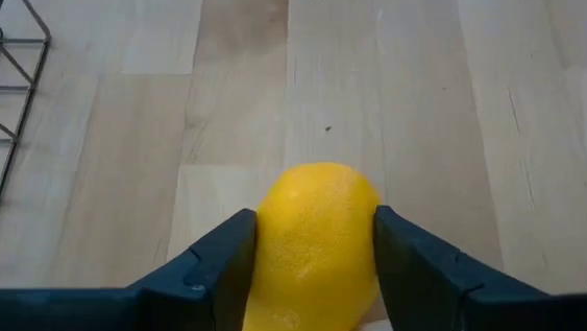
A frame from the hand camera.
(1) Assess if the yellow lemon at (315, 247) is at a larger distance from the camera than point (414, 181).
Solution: No
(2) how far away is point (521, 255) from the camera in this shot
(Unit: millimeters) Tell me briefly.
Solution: Point (521, 255) appears at a camera distance of 131 mm.
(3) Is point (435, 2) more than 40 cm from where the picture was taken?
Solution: No
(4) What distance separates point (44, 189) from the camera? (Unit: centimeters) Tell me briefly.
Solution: From where the picture was taken, point (44, 189) is about 13.4 cm away.
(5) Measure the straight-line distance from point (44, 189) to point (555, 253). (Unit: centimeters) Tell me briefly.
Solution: Point (555, 253) lies at a distance from point (44, 189) of about 20.3 cm.
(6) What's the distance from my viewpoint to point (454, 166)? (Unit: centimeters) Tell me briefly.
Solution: Point (454, 166) has a depth from the camera of 14.1 cm.
